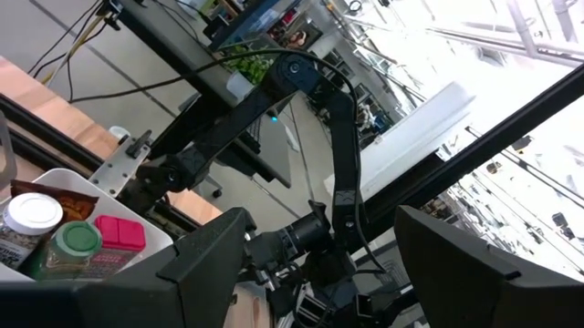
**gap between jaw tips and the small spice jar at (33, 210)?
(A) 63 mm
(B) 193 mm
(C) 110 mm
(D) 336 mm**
(D) 336 mm

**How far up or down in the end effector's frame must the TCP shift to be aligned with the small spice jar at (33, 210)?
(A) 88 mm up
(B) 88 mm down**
(B) 88 mm down

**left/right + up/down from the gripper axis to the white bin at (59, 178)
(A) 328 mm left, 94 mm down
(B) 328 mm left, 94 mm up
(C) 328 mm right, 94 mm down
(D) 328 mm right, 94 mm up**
(A) 328 mm left, 94 mm down

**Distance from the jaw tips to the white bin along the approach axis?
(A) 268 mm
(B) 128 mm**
(A) 268 mm

